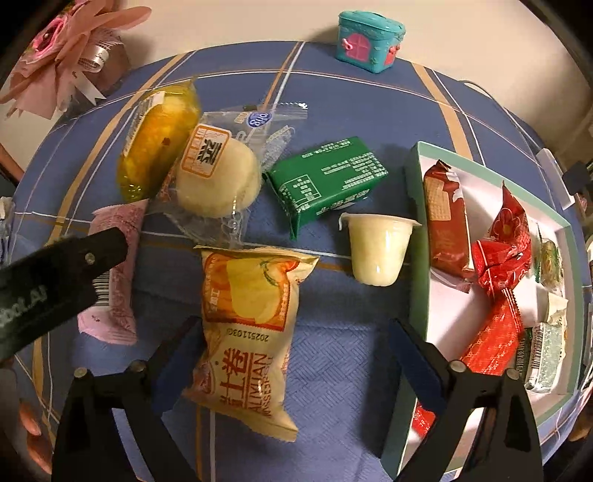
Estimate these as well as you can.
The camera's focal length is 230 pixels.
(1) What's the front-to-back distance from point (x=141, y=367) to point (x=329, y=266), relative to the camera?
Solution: Approximately 7.8 centimeters.
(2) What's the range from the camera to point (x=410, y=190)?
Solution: It's roughly 15.1 centimeters from the lens.
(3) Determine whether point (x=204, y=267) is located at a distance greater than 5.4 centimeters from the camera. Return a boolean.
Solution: True
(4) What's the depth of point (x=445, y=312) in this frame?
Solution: It's about 12.6 centimeters away.
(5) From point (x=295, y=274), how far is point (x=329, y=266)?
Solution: 4.2 centimeters or so.
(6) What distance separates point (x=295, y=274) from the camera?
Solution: Somewhere near 10.2 centimeters.
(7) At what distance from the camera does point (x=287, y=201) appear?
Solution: Depth: 13.1 centimeters.
